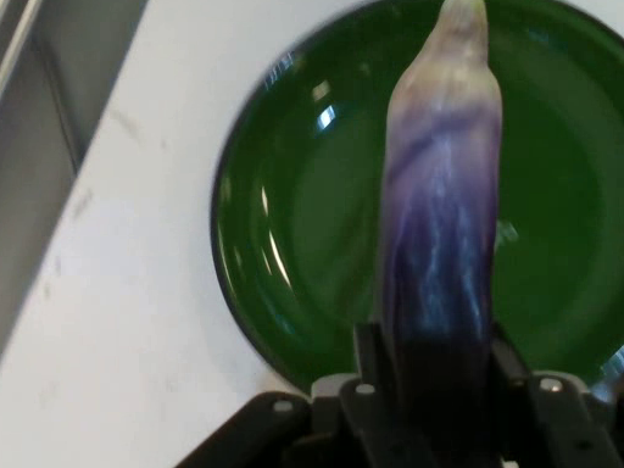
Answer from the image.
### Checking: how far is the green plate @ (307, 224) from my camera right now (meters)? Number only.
0.392

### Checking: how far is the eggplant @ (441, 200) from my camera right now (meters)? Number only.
0.153

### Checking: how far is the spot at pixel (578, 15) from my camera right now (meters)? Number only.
0.357

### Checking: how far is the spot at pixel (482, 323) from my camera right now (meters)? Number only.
0.156

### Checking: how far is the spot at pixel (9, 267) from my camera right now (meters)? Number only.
0.678

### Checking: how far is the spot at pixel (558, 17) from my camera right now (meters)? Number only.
0.359

